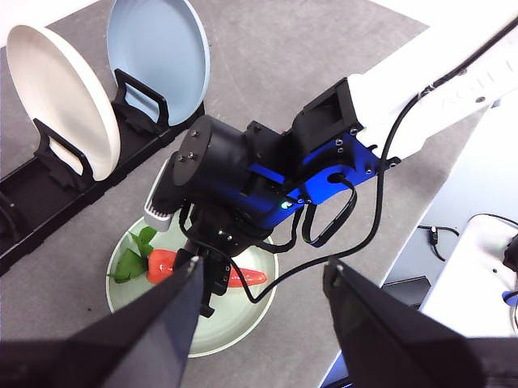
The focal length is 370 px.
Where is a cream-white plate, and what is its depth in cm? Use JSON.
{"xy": [57, 97], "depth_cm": 49.0}
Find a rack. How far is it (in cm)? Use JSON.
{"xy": [32, 194], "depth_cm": 50.8}
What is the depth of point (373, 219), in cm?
52.3
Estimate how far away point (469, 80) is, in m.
0.22
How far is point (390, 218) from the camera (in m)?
0.53
